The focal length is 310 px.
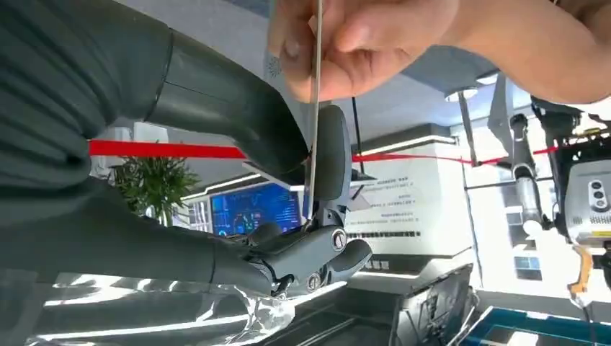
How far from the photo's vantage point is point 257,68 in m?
2.569

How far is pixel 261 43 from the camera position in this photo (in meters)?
2.178

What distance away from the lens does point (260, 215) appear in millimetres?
7578

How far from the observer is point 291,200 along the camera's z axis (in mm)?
7339
